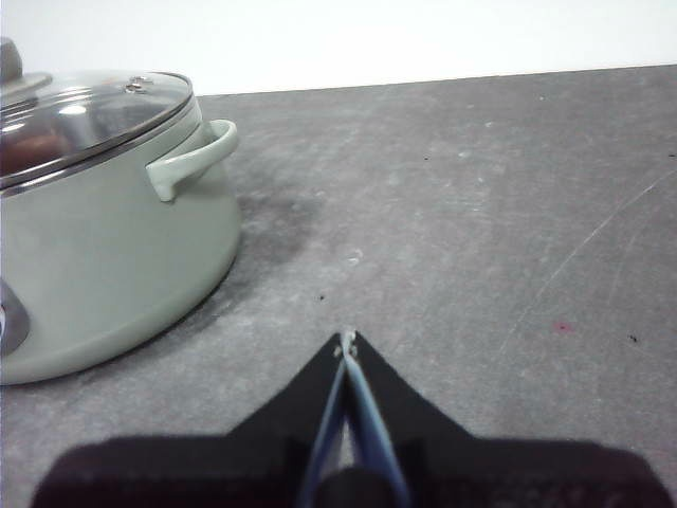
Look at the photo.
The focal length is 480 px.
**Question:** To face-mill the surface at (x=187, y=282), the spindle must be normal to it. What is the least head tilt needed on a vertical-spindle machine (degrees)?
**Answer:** 88 deg

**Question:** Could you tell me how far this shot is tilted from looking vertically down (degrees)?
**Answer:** 56 deg

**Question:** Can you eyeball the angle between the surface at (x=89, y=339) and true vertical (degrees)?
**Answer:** 0 deg

